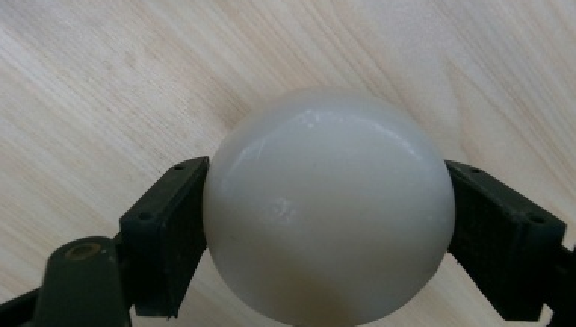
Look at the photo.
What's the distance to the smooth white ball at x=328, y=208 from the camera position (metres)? approximately 0.077 m
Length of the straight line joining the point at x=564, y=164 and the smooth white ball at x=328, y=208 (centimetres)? approximately 13.3 cm
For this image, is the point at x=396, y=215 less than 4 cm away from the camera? no
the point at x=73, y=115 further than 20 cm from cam no
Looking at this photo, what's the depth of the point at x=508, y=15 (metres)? approximately 0.125 m
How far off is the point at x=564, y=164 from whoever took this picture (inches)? approximately 5.7 in
